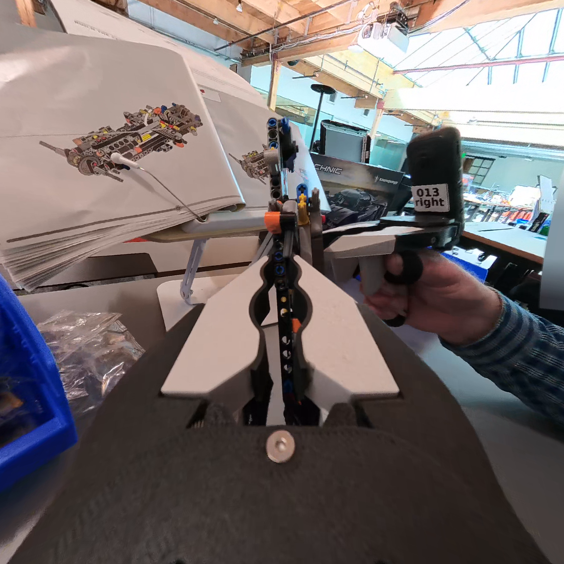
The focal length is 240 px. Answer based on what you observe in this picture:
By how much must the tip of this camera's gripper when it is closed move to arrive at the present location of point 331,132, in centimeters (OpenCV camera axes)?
(17.0, -49.6, 66.0)

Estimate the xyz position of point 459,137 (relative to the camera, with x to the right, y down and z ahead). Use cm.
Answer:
(16.1, -13.2, 21.5)

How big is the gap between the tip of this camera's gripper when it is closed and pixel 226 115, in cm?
30.9

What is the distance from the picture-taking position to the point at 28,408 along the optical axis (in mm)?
189

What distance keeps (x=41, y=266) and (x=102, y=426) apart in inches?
9.00

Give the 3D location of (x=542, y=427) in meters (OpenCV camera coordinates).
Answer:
(0.354, 0.198, 0.321)

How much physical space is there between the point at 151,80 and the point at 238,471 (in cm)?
35.4

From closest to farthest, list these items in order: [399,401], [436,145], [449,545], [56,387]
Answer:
[449,545]
[399,401]
[56,387]
[436,145]

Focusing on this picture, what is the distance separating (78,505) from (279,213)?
0.123m

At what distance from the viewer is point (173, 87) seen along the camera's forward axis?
0.869 ft

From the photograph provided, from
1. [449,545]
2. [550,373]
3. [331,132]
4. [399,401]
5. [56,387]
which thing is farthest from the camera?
[331,132]

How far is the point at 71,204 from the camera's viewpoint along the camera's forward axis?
0.207 m

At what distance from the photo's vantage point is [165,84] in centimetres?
26.2

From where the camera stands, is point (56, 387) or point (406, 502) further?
point (56, 387)

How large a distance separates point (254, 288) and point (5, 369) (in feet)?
0.758

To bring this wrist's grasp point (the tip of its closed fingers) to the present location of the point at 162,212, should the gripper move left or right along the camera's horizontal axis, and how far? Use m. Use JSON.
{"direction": "left", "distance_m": 0.121}

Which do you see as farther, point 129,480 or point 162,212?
point 162,212

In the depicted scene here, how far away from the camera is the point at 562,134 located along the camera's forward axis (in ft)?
13.446

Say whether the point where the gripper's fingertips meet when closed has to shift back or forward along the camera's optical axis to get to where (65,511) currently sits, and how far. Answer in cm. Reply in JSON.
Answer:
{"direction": "back", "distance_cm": 10.8}

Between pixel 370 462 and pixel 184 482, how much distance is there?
0.036m

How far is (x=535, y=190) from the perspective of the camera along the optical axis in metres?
4.334

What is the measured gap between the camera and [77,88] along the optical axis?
0.733ft

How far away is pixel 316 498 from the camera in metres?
0.042

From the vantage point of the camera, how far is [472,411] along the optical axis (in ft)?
1.060

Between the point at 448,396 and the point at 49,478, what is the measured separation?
11.46 inches

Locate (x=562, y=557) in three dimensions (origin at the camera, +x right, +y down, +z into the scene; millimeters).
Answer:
(244, 240, 206)

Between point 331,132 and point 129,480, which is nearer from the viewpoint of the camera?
point 129,480
